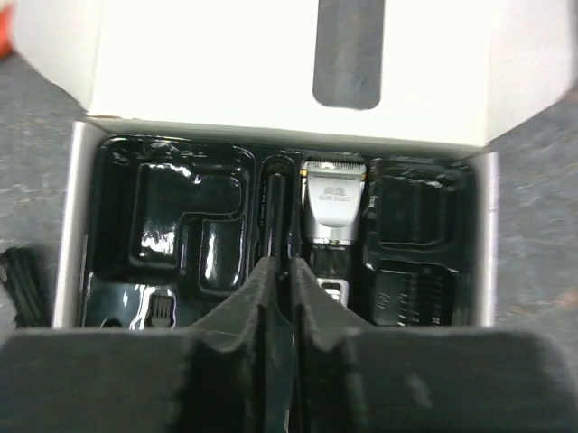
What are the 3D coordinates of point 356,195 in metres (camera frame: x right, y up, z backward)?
(0.047, 0.015, -0.239)

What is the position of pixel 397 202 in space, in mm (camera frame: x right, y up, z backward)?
(75, 10, -239)

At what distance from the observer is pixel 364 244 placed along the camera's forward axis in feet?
0.78

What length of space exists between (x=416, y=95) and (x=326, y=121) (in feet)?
0.20

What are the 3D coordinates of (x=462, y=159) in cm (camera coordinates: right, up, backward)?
(11.8, 3.9, -23.6)

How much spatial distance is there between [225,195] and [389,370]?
22.9 centimetres

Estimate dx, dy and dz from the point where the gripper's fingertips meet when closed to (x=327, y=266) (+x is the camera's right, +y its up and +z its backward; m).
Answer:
(0.028, -0.012, -0.083)

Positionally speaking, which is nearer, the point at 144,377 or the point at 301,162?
the point at 144,377

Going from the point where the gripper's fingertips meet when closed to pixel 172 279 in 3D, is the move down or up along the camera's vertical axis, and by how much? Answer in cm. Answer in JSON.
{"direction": "down", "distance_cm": 2.1}

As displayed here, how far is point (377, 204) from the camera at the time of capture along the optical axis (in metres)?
0.24

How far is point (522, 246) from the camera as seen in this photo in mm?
285

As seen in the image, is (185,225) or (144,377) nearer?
(144,377)

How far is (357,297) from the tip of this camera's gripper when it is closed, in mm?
104

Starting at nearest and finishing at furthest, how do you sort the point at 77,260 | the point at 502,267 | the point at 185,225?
the point at 77,260 < the point at 185,225 < the point at 502,267

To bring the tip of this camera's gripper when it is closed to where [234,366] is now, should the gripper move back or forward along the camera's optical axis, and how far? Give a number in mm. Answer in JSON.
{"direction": "back", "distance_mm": 99}

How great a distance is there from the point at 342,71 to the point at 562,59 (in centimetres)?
14.7

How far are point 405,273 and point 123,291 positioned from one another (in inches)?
7.26

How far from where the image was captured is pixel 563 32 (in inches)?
9.21

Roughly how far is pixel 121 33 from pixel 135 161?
0.277ft

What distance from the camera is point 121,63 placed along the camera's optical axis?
0.746 ft

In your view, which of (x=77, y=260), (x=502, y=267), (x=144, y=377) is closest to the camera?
(x=144, y=377)

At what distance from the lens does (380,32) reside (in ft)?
0.76

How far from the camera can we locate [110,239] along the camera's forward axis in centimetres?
24.2

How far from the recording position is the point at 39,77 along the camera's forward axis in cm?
28.7

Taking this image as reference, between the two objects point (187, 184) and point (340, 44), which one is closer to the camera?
point (340, 44)

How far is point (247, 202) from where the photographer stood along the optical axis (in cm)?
23.9

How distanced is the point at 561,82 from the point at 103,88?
0.985ft
